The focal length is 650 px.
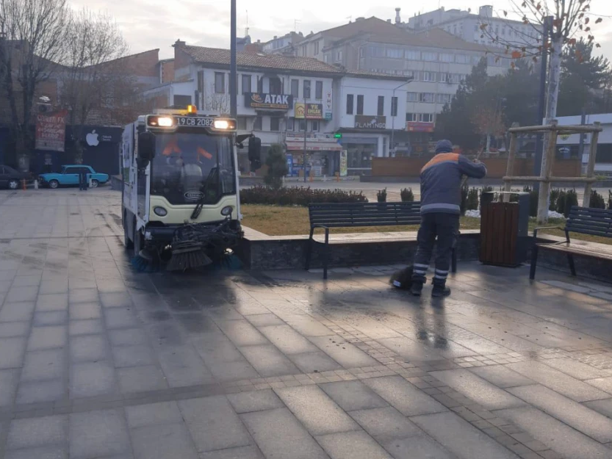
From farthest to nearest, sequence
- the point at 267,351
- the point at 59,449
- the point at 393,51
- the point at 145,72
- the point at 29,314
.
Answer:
the point at 393,51
the point at 145,72
the point at 29,314
the point at 267,351
the point at 59,449

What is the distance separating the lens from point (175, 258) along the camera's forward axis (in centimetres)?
949

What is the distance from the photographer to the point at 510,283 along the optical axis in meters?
9.26

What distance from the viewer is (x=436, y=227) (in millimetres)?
8412

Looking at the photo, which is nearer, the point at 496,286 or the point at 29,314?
the point at 29,314

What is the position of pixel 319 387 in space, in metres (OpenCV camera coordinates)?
(0.10, 1.25, 5.16)

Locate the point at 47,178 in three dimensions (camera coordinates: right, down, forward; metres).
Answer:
(-15.66, -3.07, 39.21)

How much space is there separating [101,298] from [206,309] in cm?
150

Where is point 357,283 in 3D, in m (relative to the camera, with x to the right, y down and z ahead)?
(0.73, 0.76, 9.24)

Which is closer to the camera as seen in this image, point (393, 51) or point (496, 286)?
point (496, 286)

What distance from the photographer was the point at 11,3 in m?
37.9

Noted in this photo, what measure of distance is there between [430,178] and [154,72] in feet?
197

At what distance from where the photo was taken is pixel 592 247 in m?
9.57

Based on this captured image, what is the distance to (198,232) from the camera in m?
9.68

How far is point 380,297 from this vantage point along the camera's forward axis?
27.5ft

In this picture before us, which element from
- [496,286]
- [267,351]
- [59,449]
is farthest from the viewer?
[496,286]

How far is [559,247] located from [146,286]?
5.88 m

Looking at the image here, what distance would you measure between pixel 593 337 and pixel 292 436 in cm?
379

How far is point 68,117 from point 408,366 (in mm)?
44763

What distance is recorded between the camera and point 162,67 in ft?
207

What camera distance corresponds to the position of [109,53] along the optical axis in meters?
43.9

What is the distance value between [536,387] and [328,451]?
2024mm

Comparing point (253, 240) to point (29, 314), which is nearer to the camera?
point (29, 314)
